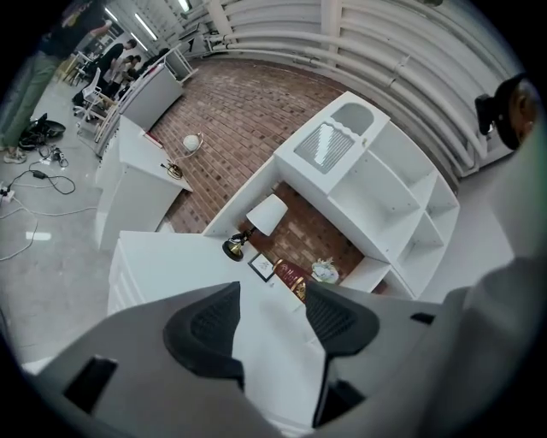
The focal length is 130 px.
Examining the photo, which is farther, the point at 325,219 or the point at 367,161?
the point at 325,219

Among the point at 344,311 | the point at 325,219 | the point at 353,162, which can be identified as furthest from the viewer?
the point at 325,219

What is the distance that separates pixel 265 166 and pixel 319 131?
310 mm

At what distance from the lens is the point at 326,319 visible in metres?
0.065

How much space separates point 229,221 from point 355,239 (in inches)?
26.72

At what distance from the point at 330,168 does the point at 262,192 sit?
0.392 m

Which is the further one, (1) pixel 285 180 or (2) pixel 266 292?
(1) pixel 285 180

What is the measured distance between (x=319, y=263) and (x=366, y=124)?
2.481ft

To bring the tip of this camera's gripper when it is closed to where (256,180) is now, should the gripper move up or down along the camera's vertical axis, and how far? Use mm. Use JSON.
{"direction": "up", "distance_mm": 233}

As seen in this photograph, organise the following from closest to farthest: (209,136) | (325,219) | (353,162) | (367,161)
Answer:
(353,162)
(367,161)
(325,219)
(209,136)

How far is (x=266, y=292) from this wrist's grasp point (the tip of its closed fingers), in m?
0.588

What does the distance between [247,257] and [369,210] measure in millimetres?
789

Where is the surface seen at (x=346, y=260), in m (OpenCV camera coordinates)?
(0.469, 0.267, 0.725)

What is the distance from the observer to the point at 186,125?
3.753 feet

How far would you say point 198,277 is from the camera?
367mm

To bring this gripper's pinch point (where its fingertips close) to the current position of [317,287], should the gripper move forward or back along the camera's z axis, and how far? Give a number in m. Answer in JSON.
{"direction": "back", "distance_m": 0.030}

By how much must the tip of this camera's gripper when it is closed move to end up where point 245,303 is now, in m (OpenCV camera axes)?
(-0.107, 0.268, 0.321)

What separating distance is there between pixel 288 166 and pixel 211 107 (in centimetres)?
138.9

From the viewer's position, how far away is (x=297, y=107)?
0.915 meters

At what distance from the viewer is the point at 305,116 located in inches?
35.03

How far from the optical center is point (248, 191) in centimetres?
60.4

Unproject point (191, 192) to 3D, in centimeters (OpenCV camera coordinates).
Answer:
(-68.5, -21.6, 98.9)

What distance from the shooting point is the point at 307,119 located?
0.884m

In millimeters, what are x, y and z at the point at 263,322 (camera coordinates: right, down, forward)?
(-31, 387, 404)

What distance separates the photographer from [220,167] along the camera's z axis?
0.966 metres

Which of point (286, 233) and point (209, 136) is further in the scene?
point (209, 136)

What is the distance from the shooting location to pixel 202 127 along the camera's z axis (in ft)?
3.544
